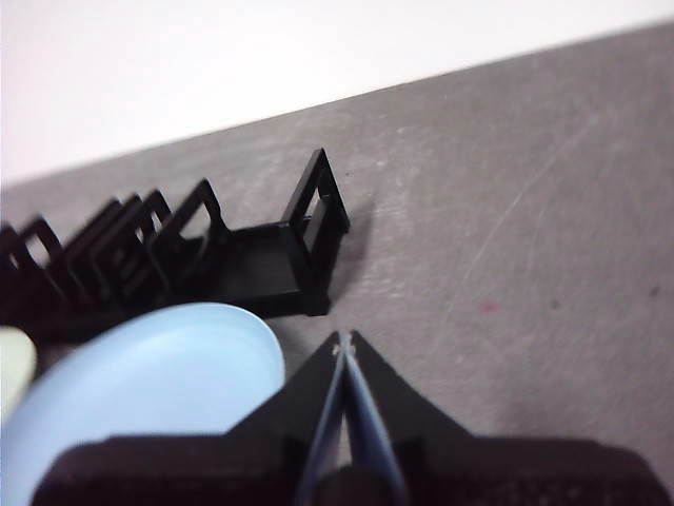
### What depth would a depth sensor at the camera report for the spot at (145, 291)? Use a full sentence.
The depth of the spot at (145, 291) is 37.8 centimeters.

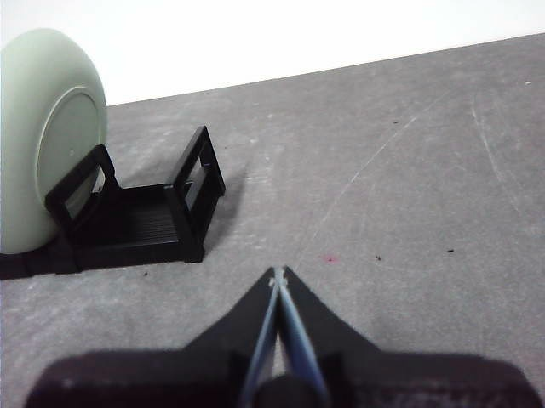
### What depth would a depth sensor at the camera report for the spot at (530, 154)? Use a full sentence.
The depth of the spot at (530, 154) is 38.1 centimeters.

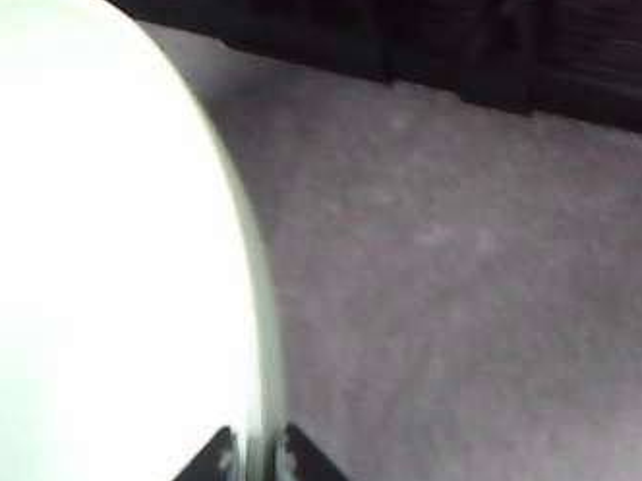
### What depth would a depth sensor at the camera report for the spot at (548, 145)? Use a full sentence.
The depth of the spot at (548, 145) is 30.3 centimeters.

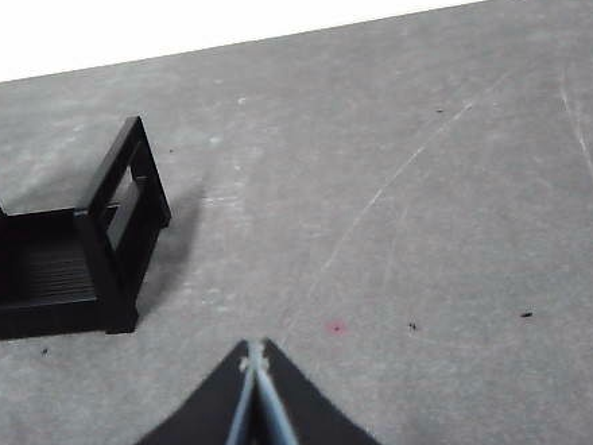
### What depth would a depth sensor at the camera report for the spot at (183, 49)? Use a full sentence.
The depth of the spot at (183, 49) is 77.7 centimeters.

